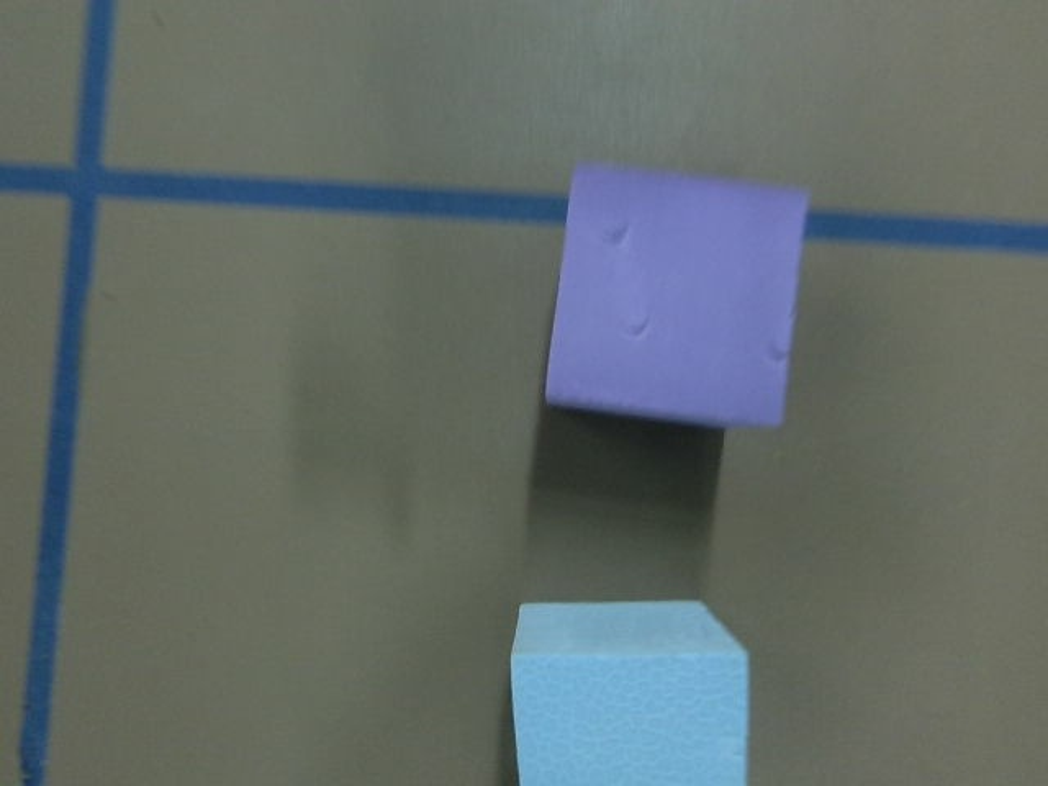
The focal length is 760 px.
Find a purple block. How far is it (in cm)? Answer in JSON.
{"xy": [675, 295], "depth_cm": 21.1}
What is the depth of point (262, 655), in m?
0.267
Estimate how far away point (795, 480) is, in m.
0.265
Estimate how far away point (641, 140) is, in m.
0.275
